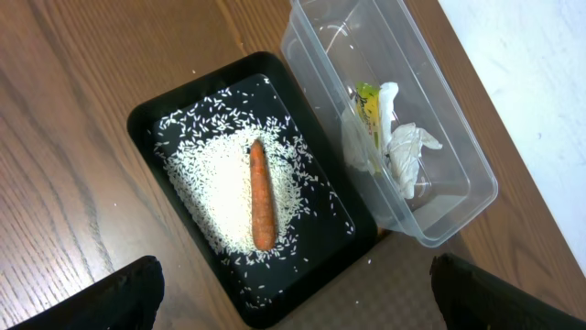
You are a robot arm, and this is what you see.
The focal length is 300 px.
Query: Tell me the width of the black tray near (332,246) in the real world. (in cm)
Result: 19.7 cm
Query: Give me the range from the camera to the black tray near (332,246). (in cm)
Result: 38.6 cm
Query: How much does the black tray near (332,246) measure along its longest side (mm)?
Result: 282 mm
